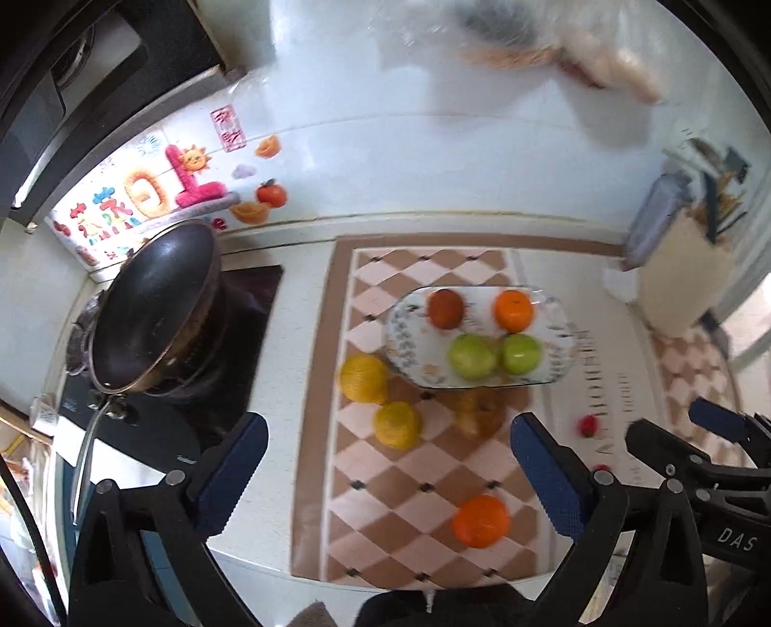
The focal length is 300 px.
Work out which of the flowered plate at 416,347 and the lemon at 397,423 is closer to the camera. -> the lemon
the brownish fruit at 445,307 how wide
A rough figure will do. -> 2 inches
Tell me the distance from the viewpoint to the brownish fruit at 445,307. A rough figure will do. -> 15 inches
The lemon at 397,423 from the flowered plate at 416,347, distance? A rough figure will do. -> 5 inches
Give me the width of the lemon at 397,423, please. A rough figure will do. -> 2 inches
